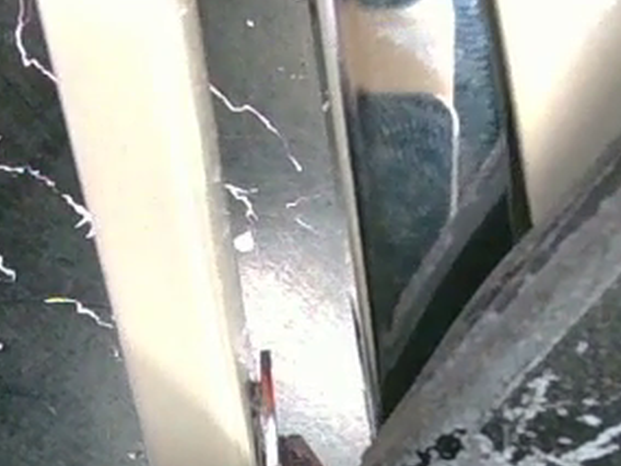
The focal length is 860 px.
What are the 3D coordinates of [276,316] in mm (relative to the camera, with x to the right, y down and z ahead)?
(-10, 25, 257)

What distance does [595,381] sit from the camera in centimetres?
6.5

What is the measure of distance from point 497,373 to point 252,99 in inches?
7.85

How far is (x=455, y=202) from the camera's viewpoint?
0.083m

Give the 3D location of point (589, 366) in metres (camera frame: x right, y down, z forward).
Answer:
(0.021, 0.010, 0.065)

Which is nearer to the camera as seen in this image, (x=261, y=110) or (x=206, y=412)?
(x=206, y=412)

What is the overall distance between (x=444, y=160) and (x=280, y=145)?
0.180 m

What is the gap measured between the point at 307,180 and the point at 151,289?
0.194m

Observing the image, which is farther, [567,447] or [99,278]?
[99,278]

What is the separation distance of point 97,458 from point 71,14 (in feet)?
0.644

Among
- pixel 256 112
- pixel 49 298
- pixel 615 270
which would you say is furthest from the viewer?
pixel 256 112

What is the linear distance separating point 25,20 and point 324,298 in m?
0.116

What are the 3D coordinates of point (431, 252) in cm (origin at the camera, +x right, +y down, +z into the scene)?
(1.2, 0.2, 8.4)

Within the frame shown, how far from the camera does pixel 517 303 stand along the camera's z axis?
2.67 inches

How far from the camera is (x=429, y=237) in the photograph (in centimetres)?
8.4

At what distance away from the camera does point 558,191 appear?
0.072m

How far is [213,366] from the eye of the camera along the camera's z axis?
73mm

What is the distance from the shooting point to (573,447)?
0.224 feet

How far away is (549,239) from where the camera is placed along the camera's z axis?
6.8 centimetres

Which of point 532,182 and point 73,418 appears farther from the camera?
point 73,418

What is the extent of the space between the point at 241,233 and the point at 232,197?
0.035 ft

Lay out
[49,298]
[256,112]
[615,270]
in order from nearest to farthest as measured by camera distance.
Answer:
[615,270] → [49,298] → [256,112]

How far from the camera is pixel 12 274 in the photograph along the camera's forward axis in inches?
9.08
